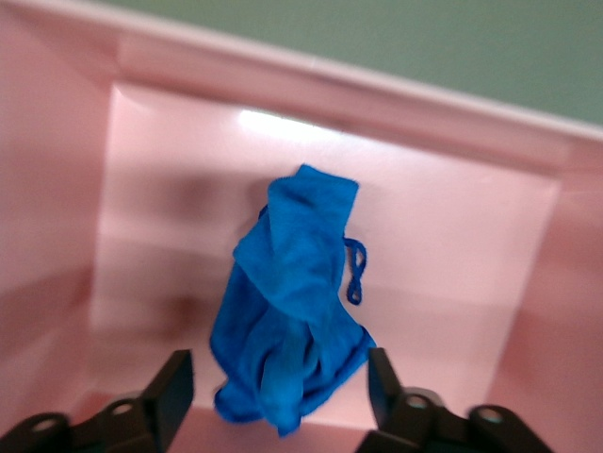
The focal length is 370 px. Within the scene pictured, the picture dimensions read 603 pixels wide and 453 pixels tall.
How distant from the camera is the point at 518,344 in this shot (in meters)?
0.260

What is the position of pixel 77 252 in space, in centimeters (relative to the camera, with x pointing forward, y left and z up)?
(21.8, 13.6, -1.5)

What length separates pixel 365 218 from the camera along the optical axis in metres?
0.243

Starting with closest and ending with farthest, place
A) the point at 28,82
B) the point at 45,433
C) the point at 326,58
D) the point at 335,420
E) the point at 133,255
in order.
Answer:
the point at 45,433
the point at 28,82
the point at 326,58
the point at 133,255
the point at 335,420

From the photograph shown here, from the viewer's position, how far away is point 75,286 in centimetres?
22.3

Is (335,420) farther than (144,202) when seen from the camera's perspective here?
Yes

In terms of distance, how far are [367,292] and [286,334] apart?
0.079m

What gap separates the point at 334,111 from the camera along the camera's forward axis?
0.211m

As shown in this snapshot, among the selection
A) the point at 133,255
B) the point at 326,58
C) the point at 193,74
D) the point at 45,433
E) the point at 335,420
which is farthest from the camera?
the point at 335,420

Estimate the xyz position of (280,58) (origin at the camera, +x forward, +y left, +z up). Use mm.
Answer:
(130, 8, 61)

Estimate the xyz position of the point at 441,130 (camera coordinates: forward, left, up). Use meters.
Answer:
(0.205, -0.078, 0.055)

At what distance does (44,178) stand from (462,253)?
9.97 inches

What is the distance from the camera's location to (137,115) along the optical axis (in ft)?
0.722

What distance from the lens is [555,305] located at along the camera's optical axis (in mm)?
236

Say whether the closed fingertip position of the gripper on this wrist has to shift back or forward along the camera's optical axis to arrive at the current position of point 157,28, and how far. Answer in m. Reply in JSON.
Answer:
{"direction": "back", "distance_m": 0.038}

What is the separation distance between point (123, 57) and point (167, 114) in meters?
0.045

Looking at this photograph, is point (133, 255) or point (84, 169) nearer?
point (84, 169)

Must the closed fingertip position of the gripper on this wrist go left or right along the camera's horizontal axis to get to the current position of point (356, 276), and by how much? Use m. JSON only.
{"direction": "right", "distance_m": 0.047}

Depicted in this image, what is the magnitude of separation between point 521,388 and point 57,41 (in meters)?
0.338

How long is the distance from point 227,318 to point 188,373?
9.6 cm

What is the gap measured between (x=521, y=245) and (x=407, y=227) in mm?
85

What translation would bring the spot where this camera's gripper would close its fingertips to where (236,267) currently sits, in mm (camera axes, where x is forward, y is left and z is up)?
(74, 33, 34)

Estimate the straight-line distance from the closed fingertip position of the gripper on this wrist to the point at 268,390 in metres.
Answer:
0.048

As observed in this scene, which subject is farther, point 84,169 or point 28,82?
point 84,169

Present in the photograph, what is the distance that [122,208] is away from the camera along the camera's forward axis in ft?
0.762

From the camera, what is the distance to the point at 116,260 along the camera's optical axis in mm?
240

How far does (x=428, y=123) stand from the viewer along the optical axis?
0.191 metres
